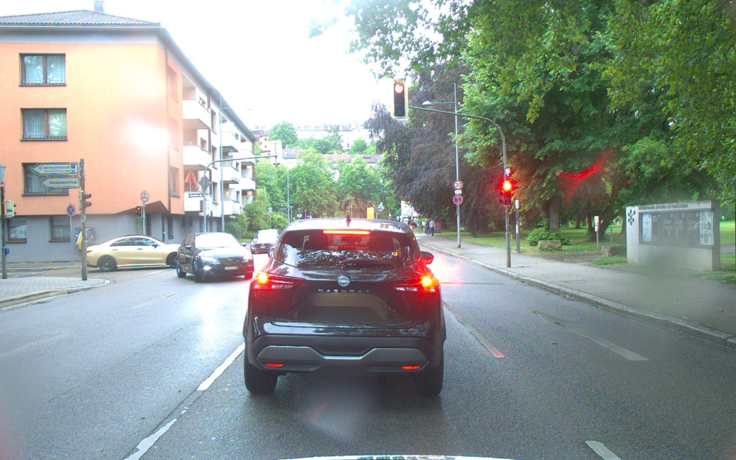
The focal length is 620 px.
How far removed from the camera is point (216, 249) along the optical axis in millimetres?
18676

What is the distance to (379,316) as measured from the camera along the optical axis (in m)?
5.12

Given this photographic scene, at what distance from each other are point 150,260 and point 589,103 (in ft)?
72.6

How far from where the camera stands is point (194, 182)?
3923 centimetres

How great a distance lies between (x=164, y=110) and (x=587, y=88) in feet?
73.9

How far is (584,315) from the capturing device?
37.0ft

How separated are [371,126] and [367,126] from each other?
2.82 feet

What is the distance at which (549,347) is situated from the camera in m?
8.10

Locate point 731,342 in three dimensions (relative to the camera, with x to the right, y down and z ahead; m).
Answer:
(4.87, 1.51, 8.42)

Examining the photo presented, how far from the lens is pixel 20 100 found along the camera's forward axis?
32.8 meters

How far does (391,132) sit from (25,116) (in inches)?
1421

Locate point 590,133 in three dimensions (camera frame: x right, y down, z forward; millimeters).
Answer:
(11295, -4605, 32212)

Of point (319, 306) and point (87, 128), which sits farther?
point (87, 128)

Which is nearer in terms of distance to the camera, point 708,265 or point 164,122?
point 708,265

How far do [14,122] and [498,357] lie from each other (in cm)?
3341

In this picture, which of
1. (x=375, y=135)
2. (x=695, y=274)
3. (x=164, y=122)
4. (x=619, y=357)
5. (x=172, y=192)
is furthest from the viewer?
(x=375, y=135)

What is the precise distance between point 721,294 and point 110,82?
1217 inches

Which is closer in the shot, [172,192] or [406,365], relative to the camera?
[406,365]

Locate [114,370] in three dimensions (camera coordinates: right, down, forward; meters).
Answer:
(-2.84, 1.50, 6.76)

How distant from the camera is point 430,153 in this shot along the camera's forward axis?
160 feet

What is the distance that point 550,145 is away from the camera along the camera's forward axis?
3190cm

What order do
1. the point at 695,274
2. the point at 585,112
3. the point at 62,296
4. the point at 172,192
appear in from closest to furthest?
the point at 695,274
the point at 62,296
the point at 585,112
the point at 172,192

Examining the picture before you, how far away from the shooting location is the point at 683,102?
571 inches
